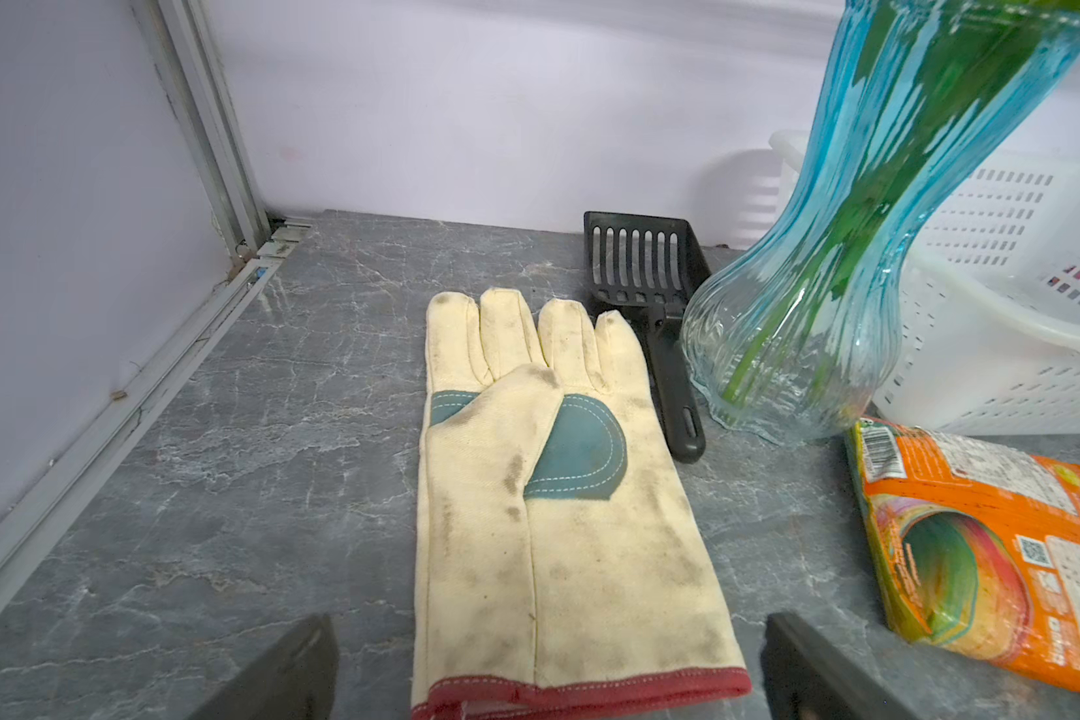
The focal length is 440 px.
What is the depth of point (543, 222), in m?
0.43
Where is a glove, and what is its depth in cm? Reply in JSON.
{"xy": [574, 616], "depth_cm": 18.1}
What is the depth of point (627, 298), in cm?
33.4
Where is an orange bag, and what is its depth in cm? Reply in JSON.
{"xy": [1018, 559], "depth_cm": 20.0}
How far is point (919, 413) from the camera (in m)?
0.26
